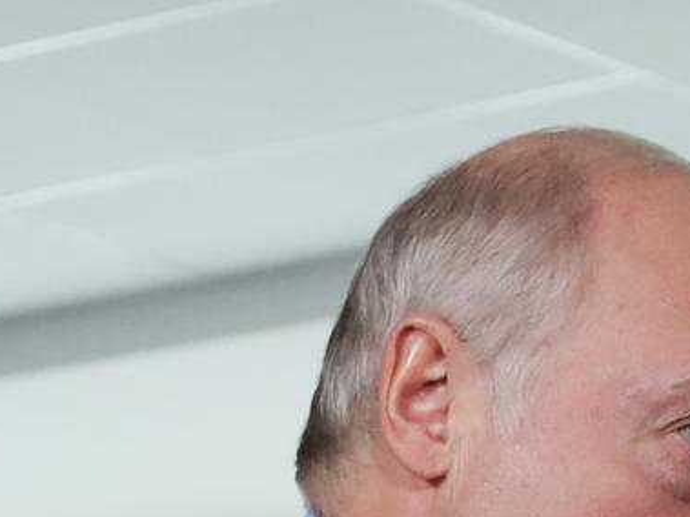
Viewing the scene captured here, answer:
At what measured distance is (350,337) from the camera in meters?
2.75

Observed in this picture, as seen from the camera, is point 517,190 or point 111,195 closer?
point 517,190

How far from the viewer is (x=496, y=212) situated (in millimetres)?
2652

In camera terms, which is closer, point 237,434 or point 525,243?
point 525,243

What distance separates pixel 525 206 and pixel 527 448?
0.49 ft

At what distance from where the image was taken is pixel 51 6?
7.95 meters

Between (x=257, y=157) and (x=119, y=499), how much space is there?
3.85 m

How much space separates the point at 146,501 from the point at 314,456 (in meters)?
10.3

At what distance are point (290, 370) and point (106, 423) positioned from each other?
754 mm

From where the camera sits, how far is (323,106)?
8757mm

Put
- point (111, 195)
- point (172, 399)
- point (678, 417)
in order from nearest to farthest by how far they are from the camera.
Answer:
point (678, 417) → point (111, 195) → point (172, 399)

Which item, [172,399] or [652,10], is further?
[172,399]

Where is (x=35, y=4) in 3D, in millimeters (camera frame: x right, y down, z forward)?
(-447, -367, 7926)

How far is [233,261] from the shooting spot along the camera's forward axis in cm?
1034

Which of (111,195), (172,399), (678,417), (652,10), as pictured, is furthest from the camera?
(172,399)

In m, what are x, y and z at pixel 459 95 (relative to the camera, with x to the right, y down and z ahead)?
(0.18, -0.26, 8.66)

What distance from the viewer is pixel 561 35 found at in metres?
8.25

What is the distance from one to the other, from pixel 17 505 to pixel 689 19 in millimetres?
5059

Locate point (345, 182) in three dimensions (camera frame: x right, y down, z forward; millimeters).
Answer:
(0, -130, 9420)

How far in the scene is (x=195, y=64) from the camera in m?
8.39

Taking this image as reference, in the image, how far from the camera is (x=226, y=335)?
10.5 meters

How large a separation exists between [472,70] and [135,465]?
399cm

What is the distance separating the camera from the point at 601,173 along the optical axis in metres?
2.62
